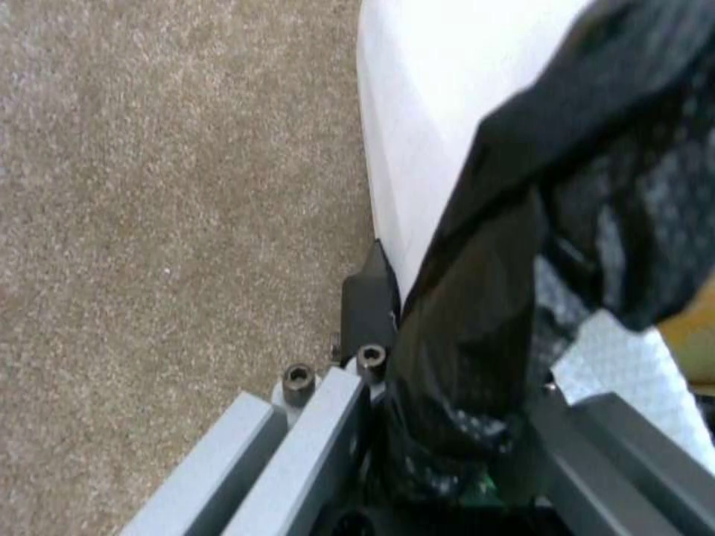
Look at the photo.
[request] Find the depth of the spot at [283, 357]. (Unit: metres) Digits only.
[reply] 0.256
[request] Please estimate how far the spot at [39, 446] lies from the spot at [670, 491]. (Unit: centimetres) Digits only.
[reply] 26.6
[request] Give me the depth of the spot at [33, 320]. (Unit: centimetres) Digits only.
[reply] 20.0
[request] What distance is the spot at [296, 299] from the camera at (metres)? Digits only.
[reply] 0.264
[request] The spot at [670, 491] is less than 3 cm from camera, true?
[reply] no
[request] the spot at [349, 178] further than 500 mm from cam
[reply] no
